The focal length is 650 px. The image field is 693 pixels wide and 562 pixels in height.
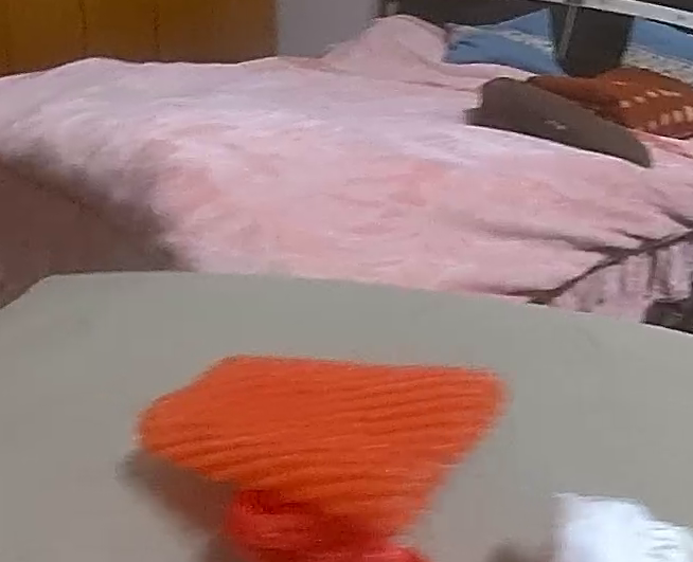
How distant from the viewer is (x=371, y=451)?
187 millimetres

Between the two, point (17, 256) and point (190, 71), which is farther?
point (190, 71)

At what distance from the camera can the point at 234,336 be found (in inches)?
15.01

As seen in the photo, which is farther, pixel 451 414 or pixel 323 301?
pixel 323 301

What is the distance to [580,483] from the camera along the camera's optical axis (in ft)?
0.914

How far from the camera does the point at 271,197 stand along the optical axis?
24.03 inches

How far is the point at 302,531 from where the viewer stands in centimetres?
18.8

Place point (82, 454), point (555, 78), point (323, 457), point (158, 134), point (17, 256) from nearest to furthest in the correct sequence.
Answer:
point (323, 457), point (82, 454), point (158, 134), point (17, 256), point (555, 78)

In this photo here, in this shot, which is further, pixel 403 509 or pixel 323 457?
pixel 323 457

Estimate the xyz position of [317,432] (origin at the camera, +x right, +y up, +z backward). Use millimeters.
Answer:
(-9, -48, -204)

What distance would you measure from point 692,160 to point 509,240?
84.3 centimetres

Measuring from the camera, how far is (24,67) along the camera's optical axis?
2.647m

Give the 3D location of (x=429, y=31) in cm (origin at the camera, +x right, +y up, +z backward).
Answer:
(35.4, 103.3, -251.0)

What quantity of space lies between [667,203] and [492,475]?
0.939 metres

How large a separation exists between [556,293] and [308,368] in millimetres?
625

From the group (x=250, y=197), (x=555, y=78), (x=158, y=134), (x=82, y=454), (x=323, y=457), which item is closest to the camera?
(x=323, y=457)

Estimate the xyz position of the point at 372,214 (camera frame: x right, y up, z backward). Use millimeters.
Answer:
(27, 68, -653)

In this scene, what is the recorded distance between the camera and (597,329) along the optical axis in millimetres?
431

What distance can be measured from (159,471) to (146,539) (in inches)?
1.63

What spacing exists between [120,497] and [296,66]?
6.560 feet

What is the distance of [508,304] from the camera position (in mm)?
452

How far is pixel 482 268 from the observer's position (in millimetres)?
687

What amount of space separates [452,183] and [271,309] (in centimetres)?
39.0
